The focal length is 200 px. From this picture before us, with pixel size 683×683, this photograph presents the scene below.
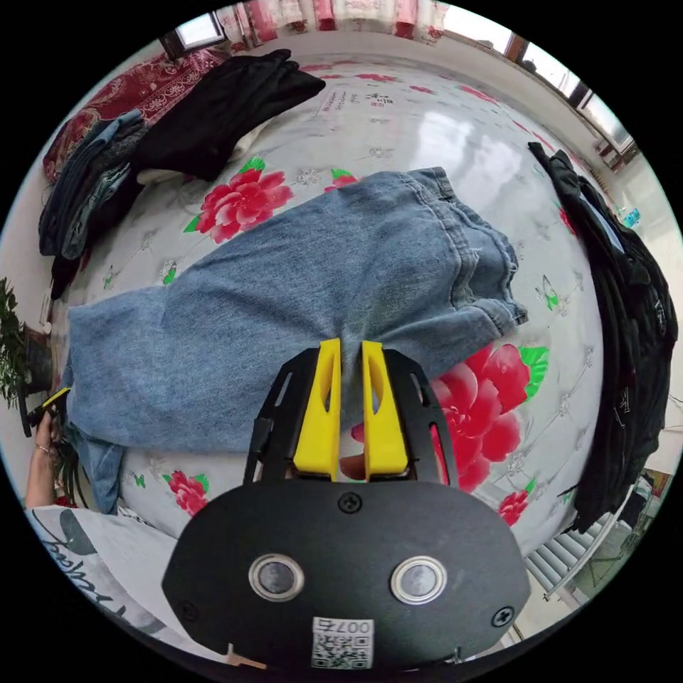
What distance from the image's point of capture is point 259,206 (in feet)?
0.72

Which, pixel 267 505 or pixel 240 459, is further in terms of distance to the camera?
pixel 240 459

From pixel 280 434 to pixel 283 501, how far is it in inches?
1.08

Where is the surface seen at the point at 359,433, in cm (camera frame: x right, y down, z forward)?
(1.6, 8.4, 18.6)

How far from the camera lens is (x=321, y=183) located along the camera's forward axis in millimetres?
220

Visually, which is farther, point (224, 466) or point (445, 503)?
point (224, 466)

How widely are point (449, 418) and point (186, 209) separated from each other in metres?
0.50

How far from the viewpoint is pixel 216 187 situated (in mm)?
228

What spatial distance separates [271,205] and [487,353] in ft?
1.08

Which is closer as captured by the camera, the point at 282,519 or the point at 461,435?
the point at 282,519

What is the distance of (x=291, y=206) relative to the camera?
217 millimetres

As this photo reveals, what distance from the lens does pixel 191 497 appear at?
0.19 metres

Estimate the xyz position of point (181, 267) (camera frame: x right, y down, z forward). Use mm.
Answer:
(-230, -116, 215)

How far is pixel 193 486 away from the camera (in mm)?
188

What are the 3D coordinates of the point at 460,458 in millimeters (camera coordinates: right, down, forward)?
(132, 123, 181)

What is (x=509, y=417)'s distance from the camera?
18.2 centimetres

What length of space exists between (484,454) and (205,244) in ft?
1.48

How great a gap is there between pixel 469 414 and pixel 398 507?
7.52 inches

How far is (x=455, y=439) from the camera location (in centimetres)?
18.3

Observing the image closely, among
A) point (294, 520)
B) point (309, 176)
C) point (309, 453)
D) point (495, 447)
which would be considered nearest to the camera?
point (294, 520)

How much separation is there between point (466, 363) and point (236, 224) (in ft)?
1.10

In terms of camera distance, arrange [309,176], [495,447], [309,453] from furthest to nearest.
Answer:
[309,176] > [495,447] > [309,453]

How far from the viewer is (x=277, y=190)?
0.727ft
